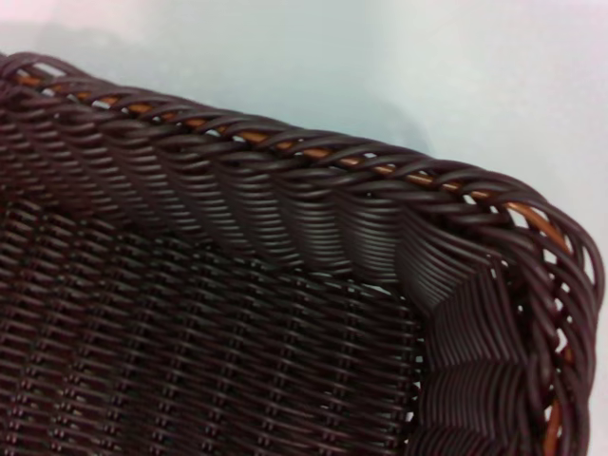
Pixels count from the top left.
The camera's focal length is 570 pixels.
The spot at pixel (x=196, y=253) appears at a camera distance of 25.7 cm.
